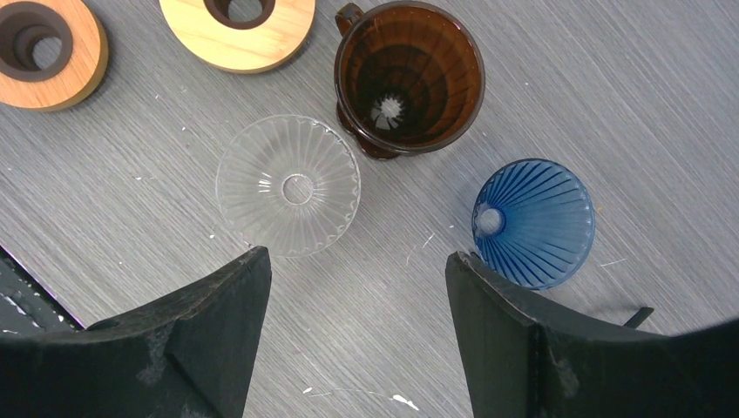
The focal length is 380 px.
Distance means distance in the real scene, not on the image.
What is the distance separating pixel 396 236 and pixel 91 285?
0.26m

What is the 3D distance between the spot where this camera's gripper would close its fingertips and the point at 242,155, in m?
0.15

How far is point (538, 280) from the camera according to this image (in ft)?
0.91

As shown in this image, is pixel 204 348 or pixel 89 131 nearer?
pixel 204 348

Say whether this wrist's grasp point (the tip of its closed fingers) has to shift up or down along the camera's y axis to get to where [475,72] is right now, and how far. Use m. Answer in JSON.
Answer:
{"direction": "up", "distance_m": 0.118}

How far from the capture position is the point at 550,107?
1.169ft

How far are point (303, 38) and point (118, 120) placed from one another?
170 mm

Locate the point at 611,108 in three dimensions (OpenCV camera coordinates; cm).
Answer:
(24.0, -10.3, 36.3)

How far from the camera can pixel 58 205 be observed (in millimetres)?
310

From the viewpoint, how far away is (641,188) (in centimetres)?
36.6

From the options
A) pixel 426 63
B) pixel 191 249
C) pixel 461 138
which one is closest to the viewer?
pixel 426 63

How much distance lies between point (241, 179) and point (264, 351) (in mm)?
156

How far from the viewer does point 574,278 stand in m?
0.36

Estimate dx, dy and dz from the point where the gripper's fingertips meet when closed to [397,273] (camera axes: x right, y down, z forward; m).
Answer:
(0.033, 0.036, 0.192)

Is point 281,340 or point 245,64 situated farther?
point 281,340

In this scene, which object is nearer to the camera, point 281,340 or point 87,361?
point 87,361

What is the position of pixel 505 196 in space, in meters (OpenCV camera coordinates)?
(0.119, -0.015, 0.320)

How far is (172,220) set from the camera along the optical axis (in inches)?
12.59

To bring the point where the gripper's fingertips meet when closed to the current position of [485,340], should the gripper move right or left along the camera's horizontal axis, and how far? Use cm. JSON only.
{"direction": "right", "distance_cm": 3.6}

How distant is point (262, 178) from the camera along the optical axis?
0.32 meters

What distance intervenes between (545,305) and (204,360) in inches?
3.26

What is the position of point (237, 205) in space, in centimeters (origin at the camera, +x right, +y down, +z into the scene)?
(-9.2, -0.6, 27.1)

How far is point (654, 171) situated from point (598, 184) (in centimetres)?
6.2

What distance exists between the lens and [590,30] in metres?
0.36

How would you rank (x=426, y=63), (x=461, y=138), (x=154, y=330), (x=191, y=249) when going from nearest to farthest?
(x=154, y=330)
(x=426, y=63)
(x=191, y=249)
(x=461, y=138)

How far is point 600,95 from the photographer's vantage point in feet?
1.19

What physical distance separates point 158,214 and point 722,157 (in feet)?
1.77
